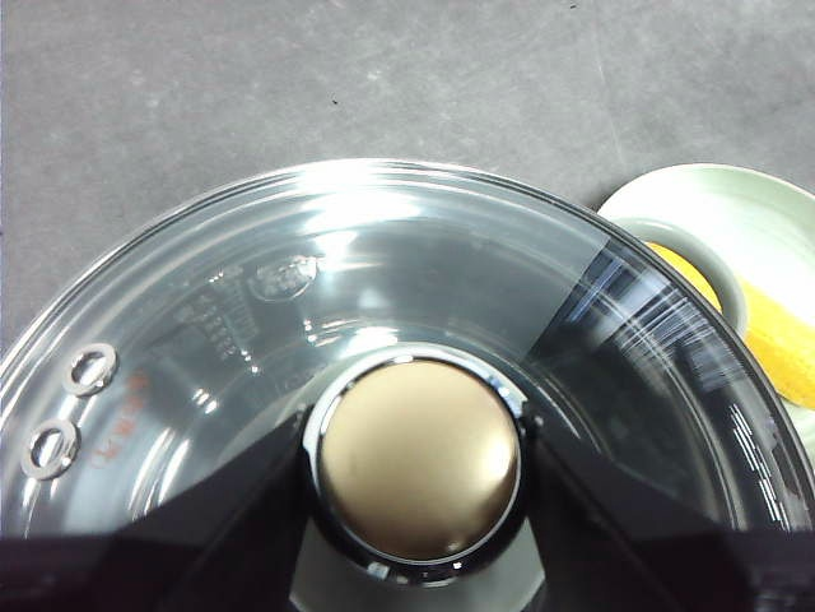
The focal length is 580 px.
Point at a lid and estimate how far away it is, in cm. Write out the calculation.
Pixel: (210, 328)
Edge pixels: (11, 351), (739, 342)
Size in the image = √((739 - 11)² + (351 - 342)²) = 728 px
True size ≈ 22.9 cm
Depth = focal length × true size / size in the image = 580 × 22.9 / 728 = 18.2 cm
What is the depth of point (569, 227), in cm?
20.8
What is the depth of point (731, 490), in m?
0.173
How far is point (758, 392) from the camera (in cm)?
18.0
